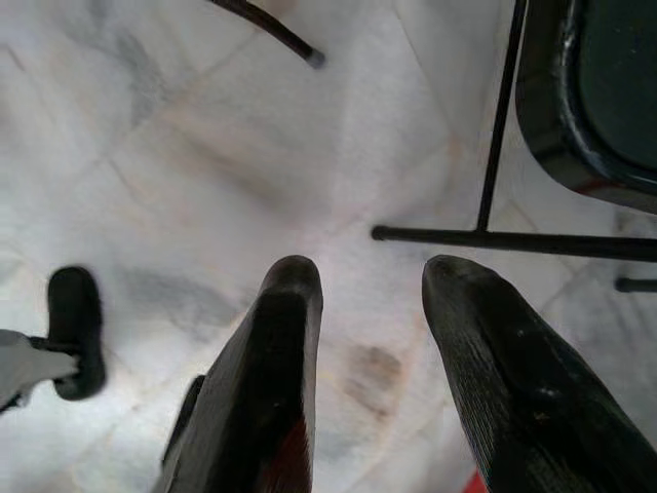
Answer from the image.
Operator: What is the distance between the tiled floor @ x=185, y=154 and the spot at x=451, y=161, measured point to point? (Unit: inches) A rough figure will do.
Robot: 16
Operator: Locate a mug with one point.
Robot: not found
